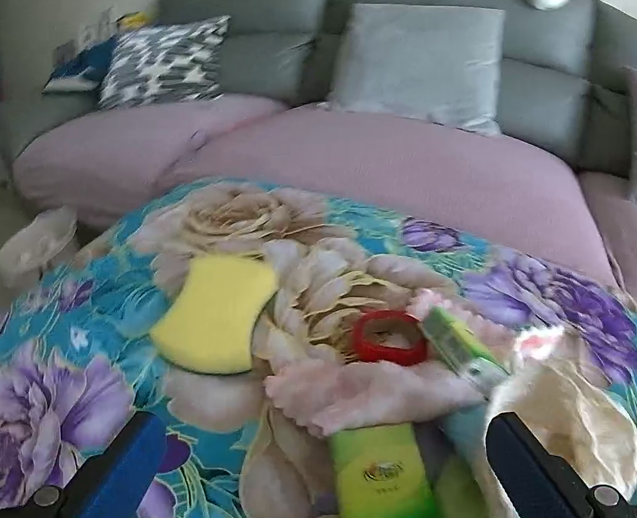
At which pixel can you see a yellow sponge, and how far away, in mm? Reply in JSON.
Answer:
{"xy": [218, 318], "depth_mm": 262}

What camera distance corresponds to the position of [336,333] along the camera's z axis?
29.1 cm

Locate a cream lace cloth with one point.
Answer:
(571, 426)

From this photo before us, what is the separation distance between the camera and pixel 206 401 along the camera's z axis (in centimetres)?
23.9

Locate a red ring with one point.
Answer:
(390, 346)

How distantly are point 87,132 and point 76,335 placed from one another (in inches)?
32.75

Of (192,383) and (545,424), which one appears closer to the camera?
(545,424)

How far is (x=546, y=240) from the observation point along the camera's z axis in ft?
1.399

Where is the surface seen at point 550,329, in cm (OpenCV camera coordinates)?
(17.9, 4.9, 24.8)

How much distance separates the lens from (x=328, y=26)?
1027 millimetres

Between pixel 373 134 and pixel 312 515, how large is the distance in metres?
0.629

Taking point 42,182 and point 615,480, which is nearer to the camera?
point 615,480

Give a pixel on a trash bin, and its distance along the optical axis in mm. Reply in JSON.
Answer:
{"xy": [36, 247], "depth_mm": 775}

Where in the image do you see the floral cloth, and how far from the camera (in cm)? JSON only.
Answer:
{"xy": [18, 377], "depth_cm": 23.4}

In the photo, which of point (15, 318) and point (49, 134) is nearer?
point (15, 318)

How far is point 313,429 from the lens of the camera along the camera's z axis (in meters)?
0.215

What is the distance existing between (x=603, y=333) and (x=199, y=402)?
36.5 cm

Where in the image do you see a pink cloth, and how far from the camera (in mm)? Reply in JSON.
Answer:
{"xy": [362, 386], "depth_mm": 205}

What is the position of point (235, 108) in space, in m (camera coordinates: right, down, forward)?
(-0.216, -0.401, 0.932)

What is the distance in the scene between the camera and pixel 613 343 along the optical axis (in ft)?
0.902

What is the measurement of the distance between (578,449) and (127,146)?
0.900m

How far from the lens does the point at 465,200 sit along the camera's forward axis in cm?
48.8

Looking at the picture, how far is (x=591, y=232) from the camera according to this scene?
0.472m
